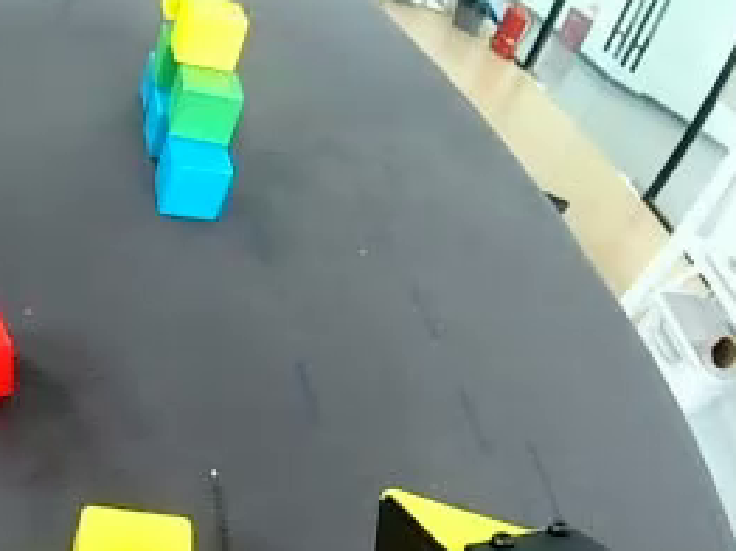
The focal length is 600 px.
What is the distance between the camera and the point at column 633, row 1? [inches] 132.5
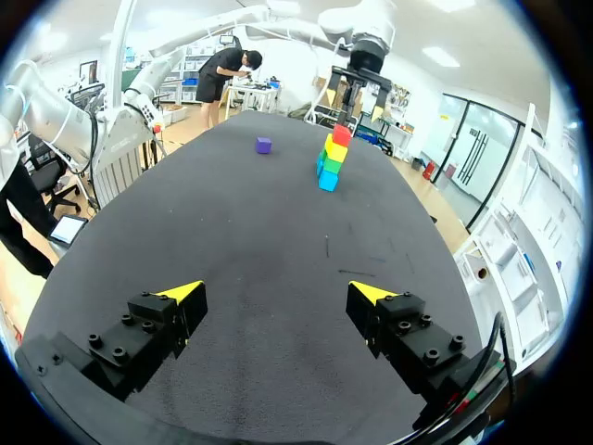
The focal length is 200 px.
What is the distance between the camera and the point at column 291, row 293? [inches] 7.9
